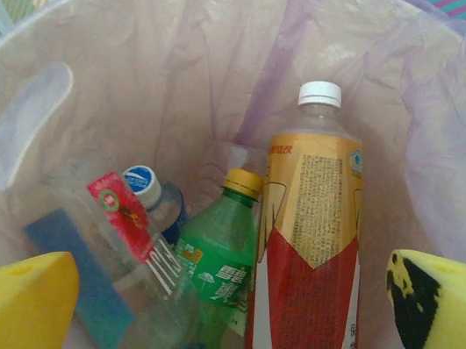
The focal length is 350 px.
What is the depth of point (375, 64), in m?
0.231
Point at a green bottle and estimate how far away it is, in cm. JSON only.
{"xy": [217, 257], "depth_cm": 23.2}
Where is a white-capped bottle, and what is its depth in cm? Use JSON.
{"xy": [313, 227], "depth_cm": 20.2}
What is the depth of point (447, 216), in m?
0.167
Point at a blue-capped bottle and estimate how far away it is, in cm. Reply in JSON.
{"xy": [144, 186], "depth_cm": 27.1}
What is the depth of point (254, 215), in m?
0.262
